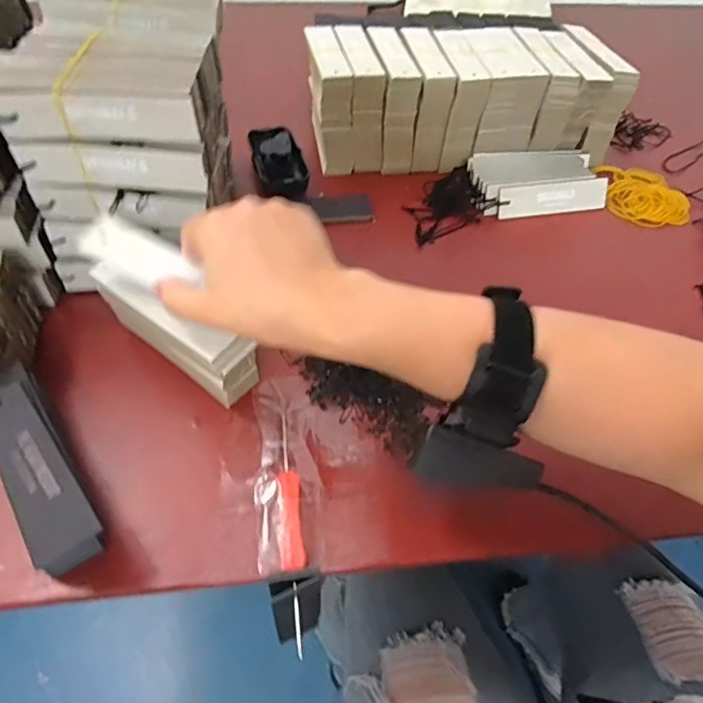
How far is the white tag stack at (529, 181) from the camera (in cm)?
57.5
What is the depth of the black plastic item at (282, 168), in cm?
58.0
